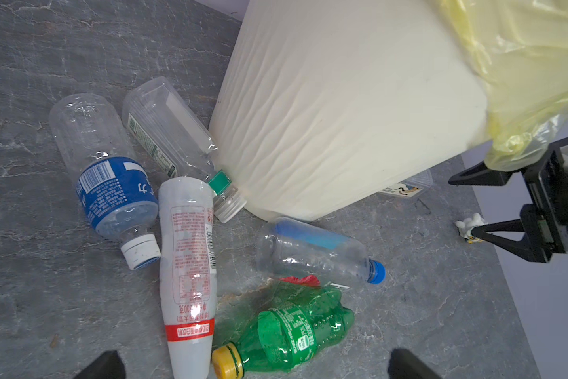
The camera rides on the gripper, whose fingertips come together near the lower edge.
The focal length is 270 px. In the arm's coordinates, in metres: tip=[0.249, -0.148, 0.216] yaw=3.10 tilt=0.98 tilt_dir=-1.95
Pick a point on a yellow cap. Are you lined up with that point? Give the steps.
Yellow cap: at (225, 356)
Going straight down, the gripper lands at: (156, 356)
Offset right in the picture ≈ 0.055 m
Offset up in the picture ≈ 0.000 m
Picture right, in the arm's axes = (cos(yaw), sin(yaw)) = (cos(3.10), sin(3.10)) = (-0.999, 0.042)
Picture up, in the arm's axes = (-sin(yaw), cos(yaw)) = (-0.042, -0.999)
Move = offset right × picture right + offset up × picture up = 0.055 × (-0.999, 0.042) + 0.000 × (-0.042, -0.999) = (-0.055, 0.002) m
New position = tip + move = (0.249, -0.148) + (-0.055, 0.002) = (0.194, -0.146) m
Distance to move = √((-0.055)² + 0.002²) = 0.055 m
Lined up (within 0.02 m)? 0.055 ≥ 0.02, so no
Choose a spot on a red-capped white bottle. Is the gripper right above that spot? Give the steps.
Red-capped white bottle: at (186, 195)
Going straight down, the gripper lands at: (156, 356)
Offset right in the picture ≈ 0.000 m
Offset up in the picture ≈ 0.133 m
Picture right, in the arm's axes = (cos(yaw), sin(yaw)) = (cos(3.10), sin(3.10)) = (-0.999, 0.042)
Picture up, in the arm's axes = (-sin(yaw), cos(yaw)) = (-0.042, -0.999)
Move = offset right × picture right + offset up × picture up = 0.000 × (-0.999, 0.042) + 0.133 × (-0.042, -0.999) = (-0.006, -0.133) m
New position = tip + move = (0.249, -0.148) + (-0.006, -0.133) = (0.243, -0.281) m
Distance to move = √((-0.006)² + (-0.133)²) = 0.133 m
Lined up (within 0.02 m)? 0.133 ≥ 0.02, so no
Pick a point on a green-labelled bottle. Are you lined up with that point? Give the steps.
Green-labelled bottle: at (307, 323)
Going straight down, the gripper lands at: (156, 356)
Offset right in the picture ≈ 0.135 m
Offset up in the picture ≈ 0.027 m
Picture right, in the arm's axes = (cos(yaw), sin(yaw)) = (cos(3.10), sin(3.10)) = (-0.999, 0.042)
Picture up, in the arm's axes = (-sin(yaw), cos(yaw)) = (-0.042, -0.999)
Move = offset right × picture right + offset up × picture up = 0.135 × (-0.999, 0.042) + 0.027 × (-0.042, -0.999) = (-0.136, -0.021) m
New position = tip + move = (0.249, -0.148) + (-0.136, -0.021) = (0.113, -0.169) m
Distance to move = √((-0.136)² + (-0.021)²) = 0.138 m
Lined up (within 0.02 m)? 0.138 ≥ 0.02, so no
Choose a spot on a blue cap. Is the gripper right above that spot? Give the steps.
Blue cap: at (378, 271)
Going straight down, the gripper lands at: (156, 356)
Offset right in the picture ≈ 0.268 m
Offset up in the picture ≈ 0.093 m
Picture right, in the arm's axes = (cos(yaw), sin(yaw)) = (cos(3.10), sin(3.10)) = (-0.999, 0.042)
Picture up, in the arm's axes = (-sin(yaw), cos(yaw)) = (-0.042, -0.999)
Move = offset right × picture right + offset up × picture up = 0.268 × (-0.999, 0.042) + 0.093 × (-0.042, -0.999) = (-0.272, -0.082) m
New position = tip + move = (0.249, -0.148) + (-0.272, -0.082) = (-0.023, -0.230) m
Distance to move = √((-0.272)² + (-0.082)²) = 0.284 m
Lined up (within 0.02 m)? 0.284 ≥ 0.02, so no
